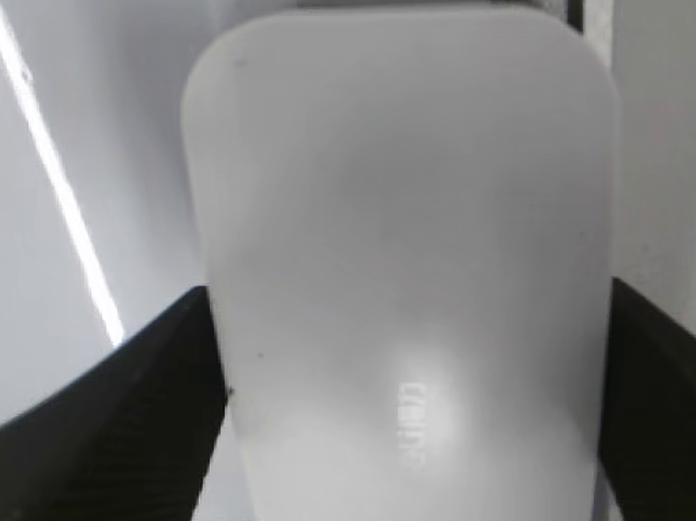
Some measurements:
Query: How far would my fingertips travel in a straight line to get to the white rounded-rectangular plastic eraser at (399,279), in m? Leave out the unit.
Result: 0.024
